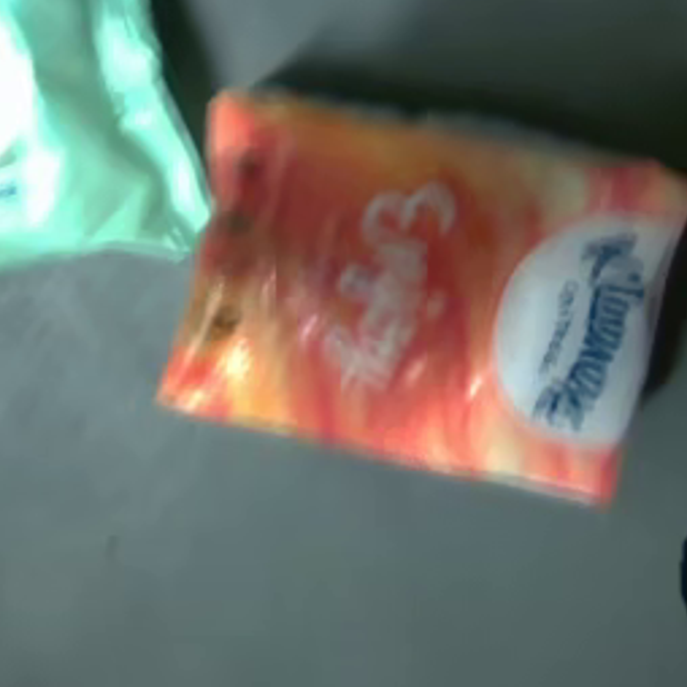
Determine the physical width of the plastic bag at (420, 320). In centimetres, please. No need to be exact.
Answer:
7
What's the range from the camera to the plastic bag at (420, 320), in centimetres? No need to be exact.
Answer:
14
